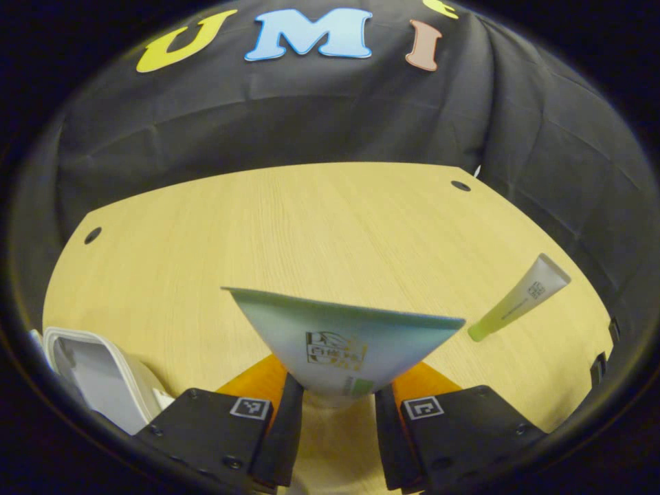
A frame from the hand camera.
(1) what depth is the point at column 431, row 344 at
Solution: 0.059m
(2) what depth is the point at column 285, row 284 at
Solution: 0.256m
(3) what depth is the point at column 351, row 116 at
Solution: 0.621m
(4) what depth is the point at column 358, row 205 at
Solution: 0.392m
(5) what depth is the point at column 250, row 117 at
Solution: 0.549m
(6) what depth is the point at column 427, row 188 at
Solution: 0.480m
